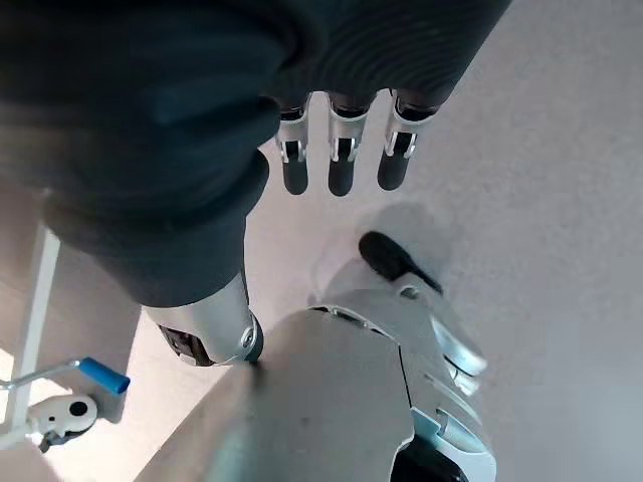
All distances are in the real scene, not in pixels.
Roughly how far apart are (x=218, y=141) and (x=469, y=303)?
67.2cm

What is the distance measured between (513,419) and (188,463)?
71.2cm

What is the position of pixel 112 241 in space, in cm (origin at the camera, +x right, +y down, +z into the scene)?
(-4.7, -0.4, 7.7)

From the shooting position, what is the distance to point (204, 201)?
0.251 ft

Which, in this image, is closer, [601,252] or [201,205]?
[201,205]

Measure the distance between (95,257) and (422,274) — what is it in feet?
2.092

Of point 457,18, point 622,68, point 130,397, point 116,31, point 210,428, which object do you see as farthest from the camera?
point 130,397

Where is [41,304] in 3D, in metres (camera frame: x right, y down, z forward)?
(-0.769, 0.141, 0.926)

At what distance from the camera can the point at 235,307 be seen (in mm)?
131

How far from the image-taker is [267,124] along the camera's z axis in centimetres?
7.5

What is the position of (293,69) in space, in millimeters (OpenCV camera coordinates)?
(-3, -44, 75)

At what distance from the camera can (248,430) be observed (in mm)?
168

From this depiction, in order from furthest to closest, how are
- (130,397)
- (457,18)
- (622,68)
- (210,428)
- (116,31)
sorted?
(130,397) > (622,68) > (210,428) > (457,18) > (116,31)

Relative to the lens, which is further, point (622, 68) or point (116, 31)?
point (622, 68)

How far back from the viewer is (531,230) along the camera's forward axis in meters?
0.589

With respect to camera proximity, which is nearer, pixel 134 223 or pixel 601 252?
pixel 134 223

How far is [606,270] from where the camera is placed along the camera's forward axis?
1.865 feet

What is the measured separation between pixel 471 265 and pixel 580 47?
412mm

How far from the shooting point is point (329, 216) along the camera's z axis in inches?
27.00

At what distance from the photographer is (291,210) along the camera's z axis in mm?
704

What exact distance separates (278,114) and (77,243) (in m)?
0.058

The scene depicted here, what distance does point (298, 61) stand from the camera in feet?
0.239

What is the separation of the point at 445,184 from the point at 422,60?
1.936 ft
